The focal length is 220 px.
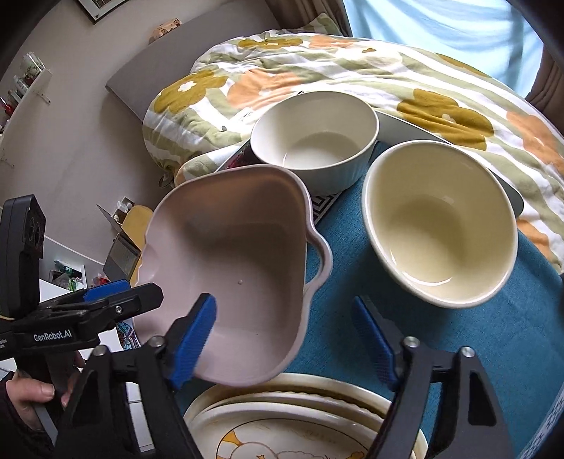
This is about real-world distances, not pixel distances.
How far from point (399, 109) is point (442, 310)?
0.51m

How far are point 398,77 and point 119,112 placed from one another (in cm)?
117.3

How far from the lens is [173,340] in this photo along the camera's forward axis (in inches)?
2.92

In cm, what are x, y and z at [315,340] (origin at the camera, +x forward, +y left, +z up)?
(14.9, -2.4, -7.3)

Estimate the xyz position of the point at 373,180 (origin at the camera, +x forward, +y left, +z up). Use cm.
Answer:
(11.8, -5.4, 3.7)

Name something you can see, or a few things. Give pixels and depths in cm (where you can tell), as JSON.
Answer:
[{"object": "flowered quilt", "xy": [353, 67], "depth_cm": 53.1}, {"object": "blue patterned cloth", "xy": [494, 335]}]

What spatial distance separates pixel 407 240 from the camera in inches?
5.63

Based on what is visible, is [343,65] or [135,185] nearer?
[343,65]

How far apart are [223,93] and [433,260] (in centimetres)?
77.7

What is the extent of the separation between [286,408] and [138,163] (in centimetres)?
120.2

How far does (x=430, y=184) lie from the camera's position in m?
0.13

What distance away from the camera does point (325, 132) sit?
0.20 meters

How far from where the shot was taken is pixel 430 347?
11.5 centimetres

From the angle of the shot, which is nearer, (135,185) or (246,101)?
(246,101)

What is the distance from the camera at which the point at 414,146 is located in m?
0.12

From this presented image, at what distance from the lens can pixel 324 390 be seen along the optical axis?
0.334ft

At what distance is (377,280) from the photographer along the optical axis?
14.8cm
